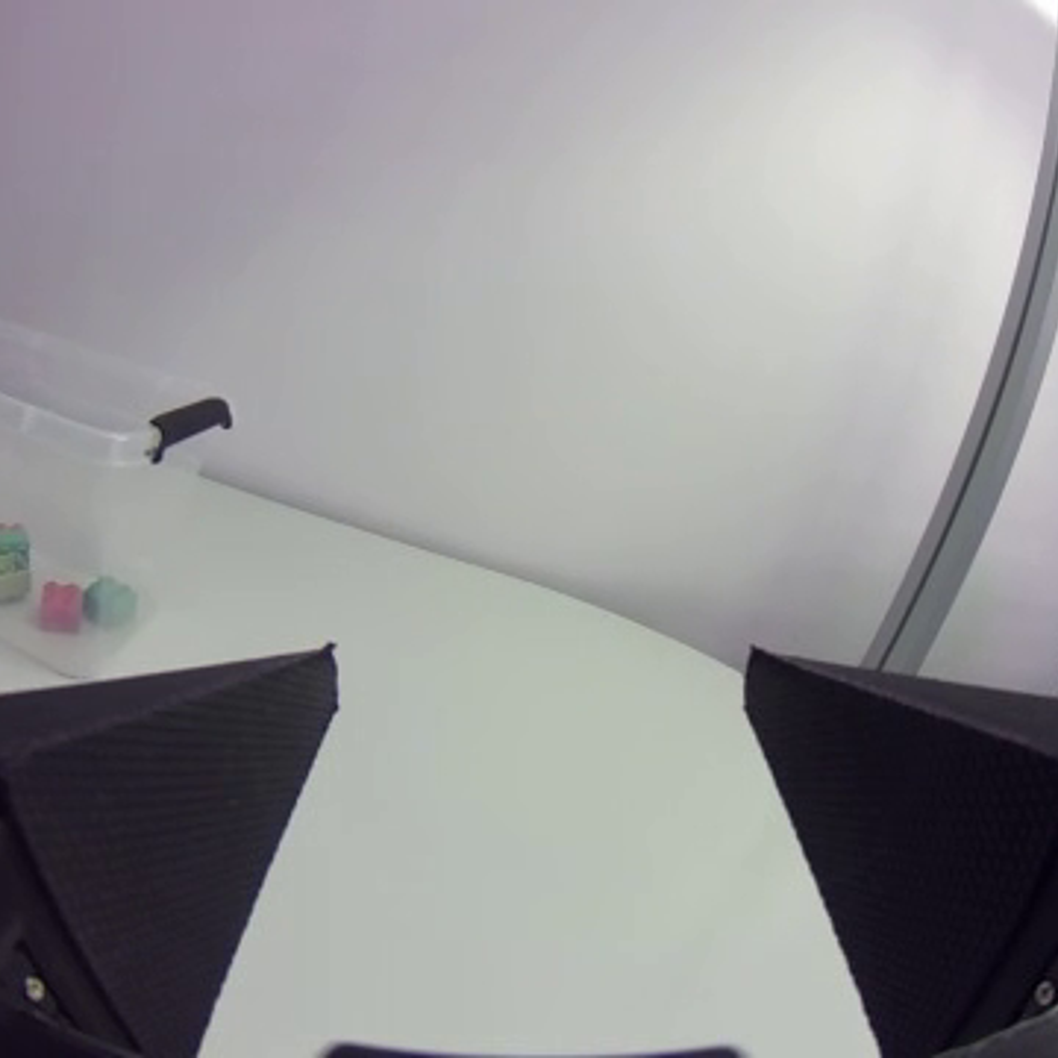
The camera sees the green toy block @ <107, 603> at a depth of 37 cm.
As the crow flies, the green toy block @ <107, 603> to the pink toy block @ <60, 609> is 4 cm.
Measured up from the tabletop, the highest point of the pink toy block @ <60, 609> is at 6 cm.
